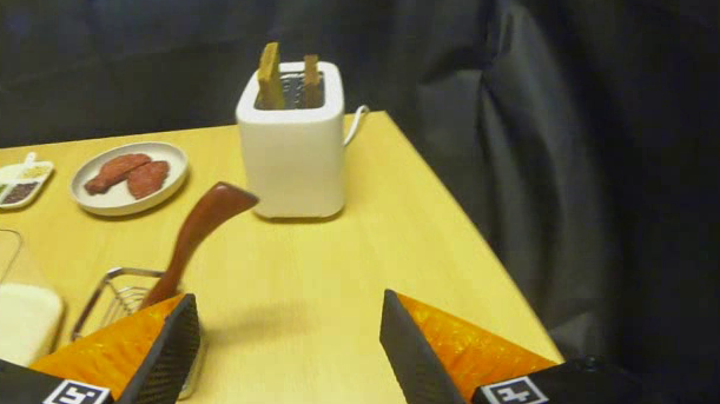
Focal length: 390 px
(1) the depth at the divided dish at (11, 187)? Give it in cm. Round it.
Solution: Roughly 46 centimeters
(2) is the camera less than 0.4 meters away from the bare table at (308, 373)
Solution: Yes
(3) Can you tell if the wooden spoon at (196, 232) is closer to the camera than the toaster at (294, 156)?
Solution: Yes
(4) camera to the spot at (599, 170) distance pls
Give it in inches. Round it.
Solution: Roughly 26 inches
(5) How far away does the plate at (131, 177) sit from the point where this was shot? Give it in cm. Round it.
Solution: Roughly 52 centimeters
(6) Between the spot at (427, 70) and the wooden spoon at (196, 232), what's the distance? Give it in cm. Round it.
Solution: Roughly 73 centimeters
